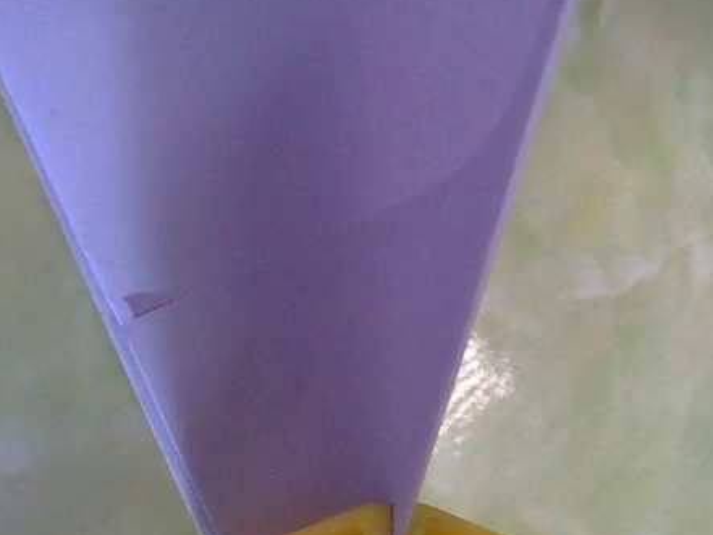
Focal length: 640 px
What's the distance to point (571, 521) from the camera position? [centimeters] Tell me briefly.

Relative to the camera, point (571, 521) sits at a depth of 11.0 centimeters.

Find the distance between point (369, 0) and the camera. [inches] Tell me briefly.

In camera coordinates, point (369, 0) has a depth of 3.8 inches.

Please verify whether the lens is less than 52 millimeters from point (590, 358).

No

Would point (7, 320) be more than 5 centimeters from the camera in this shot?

Yes

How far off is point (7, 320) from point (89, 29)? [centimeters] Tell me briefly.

Point (7, 320) lies at a distance from point (89, 29) of about 3.6 centimeters.

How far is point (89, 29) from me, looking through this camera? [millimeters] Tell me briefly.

The distance from the camera to point (89, 29) is 79 millimeters.

